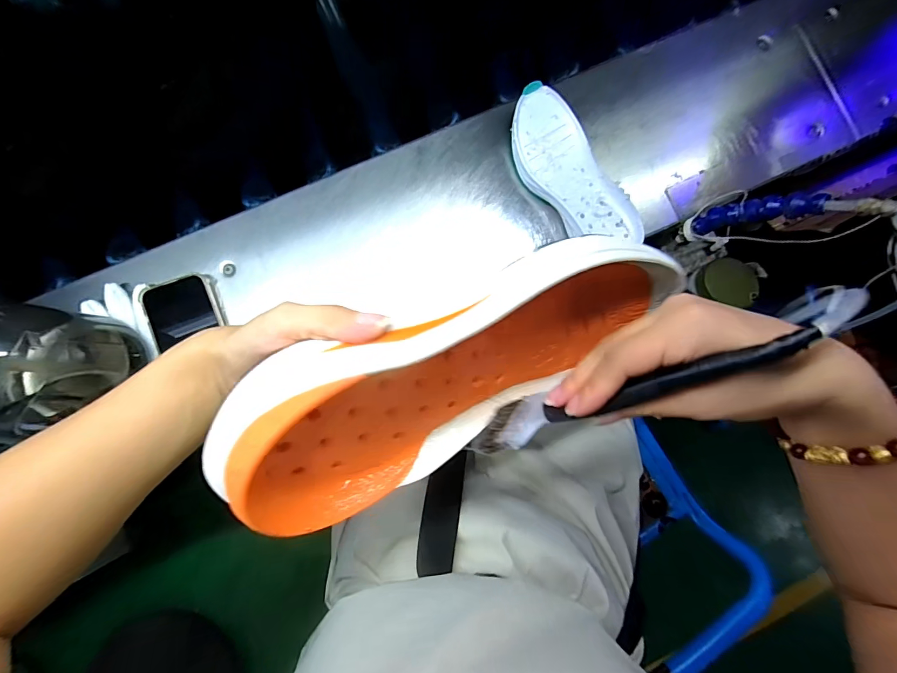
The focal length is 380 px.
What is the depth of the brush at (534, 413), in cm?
19.7
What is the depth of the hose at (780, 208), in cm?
37.5
